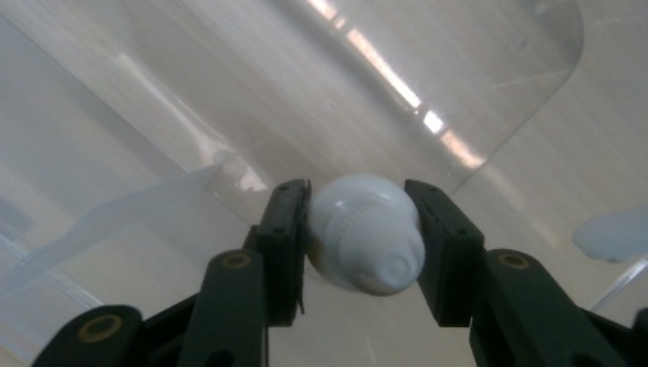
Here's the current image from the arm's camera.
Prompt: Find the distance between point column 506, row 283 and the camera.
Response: Approx. 6.2 cm

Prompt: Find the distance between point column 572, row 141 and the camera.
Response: Approx. 15.9 cm

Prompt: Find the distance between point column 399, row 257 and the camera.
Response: Approx. 6.8 cm

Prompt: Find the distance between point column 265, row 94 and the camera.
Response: Approx. 15.3 cm

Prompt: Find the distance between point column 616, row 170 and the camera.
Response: Approx. 16.2 cm

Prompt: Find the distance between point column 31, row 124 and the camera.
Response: Approx. 15.5 cm

